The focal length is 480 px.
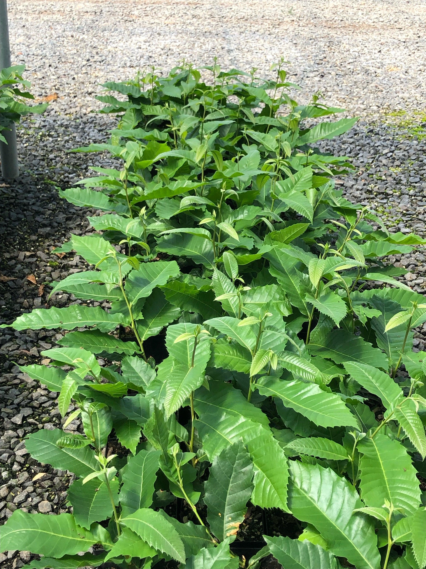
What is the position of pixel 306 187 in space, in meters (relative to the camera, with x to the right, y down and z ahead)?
(0.40, -0.42, 2.09)

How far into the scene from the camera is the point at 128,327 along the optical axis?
202 cm

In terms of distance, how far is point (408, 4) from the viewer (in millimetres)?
8891

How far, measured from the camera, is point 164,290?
1.56 meters

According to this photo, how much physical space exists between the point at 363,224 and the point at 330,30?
6356 mm

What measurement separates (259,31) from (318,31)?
2.96 feet

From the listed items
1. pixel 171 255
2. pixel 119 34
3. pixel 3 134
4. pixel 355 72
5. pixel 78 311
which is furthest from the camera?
pixel 119 34

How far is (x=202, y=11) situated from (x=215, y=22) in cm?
70

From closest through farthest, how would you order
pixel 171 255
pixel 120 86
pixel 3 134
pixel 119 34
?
pixel 171 255 → pixel 120 86 → pixel 3 134 → pixel 119 34

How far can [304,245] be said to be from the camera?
1981mm

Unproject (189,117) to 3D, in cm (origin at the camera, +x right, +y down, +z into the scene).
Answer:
(-13, -88, 255)

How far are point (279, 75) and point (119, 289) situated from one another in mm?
1947

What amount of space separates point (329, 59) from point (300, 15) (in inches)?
93.5

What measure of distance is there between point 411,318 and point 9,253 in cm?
238

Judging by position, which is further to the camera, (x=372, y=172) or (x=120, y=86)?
(x=372, y=172)

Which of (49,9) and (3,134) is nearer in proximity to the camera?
(3,134)

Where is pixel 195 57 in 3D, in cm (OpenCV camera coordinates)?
(-24, -301, 639)

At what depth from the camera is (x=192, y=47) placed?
6730 millimetres

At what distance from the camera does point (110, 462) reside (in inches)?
53.8

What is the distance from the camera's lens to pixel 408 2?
9031 millimetres

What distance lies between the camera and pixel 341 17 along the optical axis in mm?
8039

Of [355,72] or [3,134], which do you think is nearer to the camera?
[3,134]

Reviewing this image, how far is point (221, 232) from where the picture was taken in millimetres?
1902
